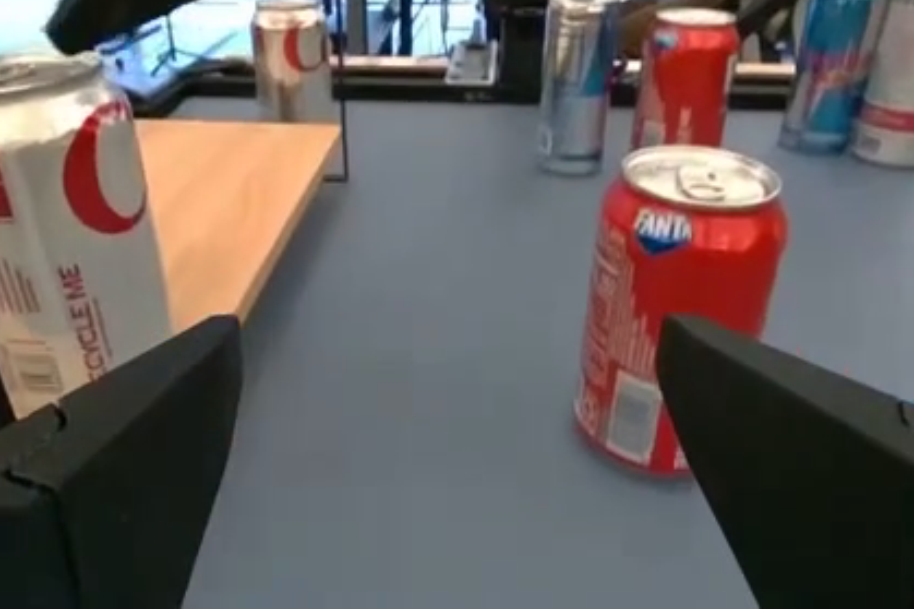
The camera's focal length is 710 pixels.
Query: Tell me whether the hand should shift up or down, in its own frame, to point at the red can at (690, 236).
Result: Down.
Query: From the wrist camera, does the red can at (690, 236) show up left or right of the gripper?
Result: Right.
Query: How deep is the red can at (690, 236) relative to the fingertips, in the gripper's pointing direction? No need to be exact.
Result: 12 cm.
